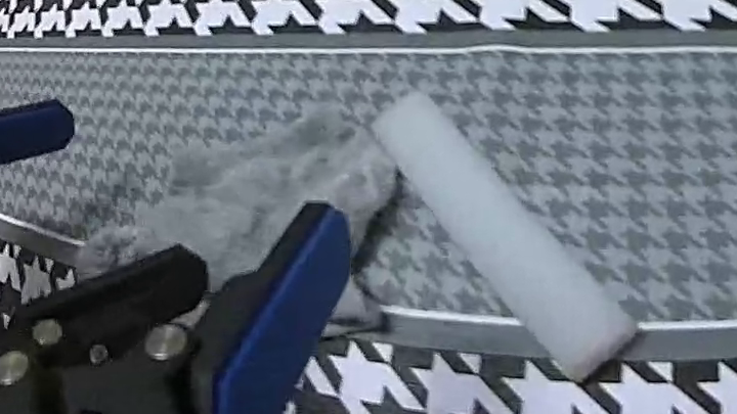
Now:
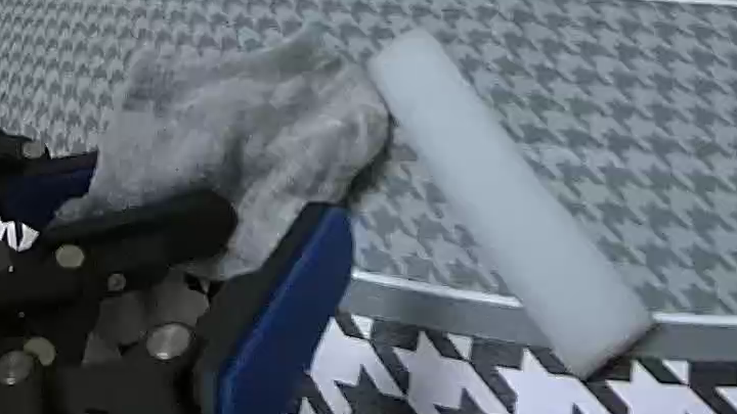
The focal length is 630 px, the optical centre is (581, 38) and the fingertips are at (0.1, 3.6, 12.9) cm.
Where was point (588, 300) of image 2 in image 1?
[579, 314]
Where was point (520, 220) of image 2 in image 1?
[516, 251]
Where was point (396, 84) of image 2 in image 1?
[399, 141]
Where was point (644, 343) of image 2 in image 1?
[631, 349]
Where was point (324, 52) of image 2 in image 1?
[337, 125]
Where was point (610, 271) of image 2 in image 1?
[597, 289]
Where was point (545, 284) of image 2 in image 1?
[541, 304]
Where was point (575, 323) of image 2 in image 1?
[569, 335]
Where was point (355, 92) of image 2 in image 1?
[365, 153]
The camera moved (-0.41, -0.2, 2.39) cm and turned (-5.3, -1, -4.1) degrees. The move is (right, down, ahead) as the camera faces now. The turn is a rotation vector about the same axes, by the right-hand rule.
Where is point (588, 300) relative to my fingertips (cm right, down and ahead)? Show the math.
Match in image 1: (579, 314)
Lens distortion: too large to triangulate
Depth by eye ≈ 12.6 cm
Right of the camera ≈ 0.1 cm
Down from the camera ≈ 5.6 cm
Offset = (right, down, depth) − fingertips = (0.1, 5.6, 12.6) − (0.1, 3.6, 12.9) = (0.0, 2.0, -0.3) cm
Between the fingers? maybe
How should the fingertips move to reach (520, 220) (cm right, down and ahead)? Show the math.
Match in image 1: (516, 251)
Lens distortion: too large to triangulate
Depth by eye ≈ 13.9 cm
Right of the camera ≈ -1.4 cm
Down from the camera ≈ 4.2 cm
Offset = (right, down, depth) − fingertips = (-1.4, 4.2, 13.9) − (0.1, 3.6, 12.9) = (-1.5, 0.6, 1.0) cm
Between the fingers? maybe
